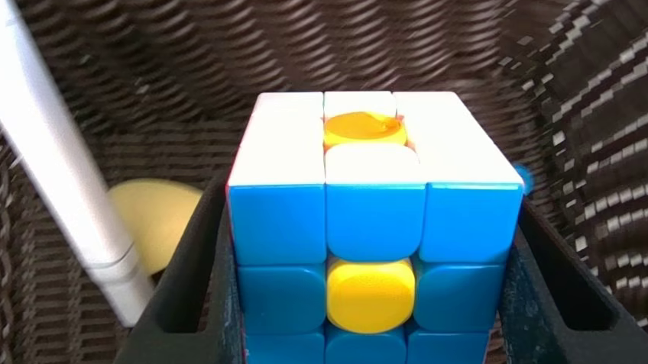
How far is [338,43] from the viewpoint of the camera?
0.602 feet

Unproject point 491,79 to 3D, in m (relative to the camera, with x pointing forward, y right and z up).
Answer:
(0.205, 0.069, 0.042)

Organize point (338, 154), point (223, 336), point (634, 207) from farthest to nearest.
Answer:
point (634, 207)
point (338, 154)
point (223, 336)

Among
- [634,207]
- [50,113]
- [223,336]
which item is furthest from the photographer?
[634,207]

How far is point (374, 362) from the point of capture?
0.402ft

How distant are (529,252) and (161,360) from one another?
75 millimetres

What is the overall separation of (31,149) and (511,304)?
13.6cm

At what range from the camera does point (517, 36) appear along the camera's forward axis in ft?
0.614

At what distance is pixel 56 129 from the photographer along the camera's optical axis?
5.60 inches

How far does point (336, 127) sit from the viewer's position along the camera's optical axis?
127 millimetres

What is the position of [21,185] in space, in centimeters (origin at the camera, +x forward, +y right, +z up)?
(21.6, -13.3, -0.1)

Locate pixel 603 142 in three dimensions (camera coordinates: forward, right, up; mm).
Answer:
(173, 98, 14)

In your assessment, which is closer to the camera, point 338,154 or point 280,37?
point 338,154

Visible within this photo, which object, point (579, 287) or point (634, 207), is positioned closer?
point (579, 287)

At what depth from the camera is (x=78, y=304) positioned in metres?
0.201

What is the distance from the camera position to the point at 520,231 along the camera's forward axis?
0.362 feet

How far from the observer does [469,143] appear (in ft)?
0.391

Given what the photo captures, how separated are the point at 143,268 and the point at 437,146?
12.0 centimetres

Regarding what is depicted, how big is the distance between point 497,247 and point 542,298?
1.9cm

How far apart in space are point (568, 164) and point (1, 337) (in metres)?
0.236

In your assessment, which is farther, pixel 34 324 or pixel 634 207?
pixel 34 324

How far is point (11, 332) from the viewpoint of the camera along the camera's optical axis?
19.9 centimetres
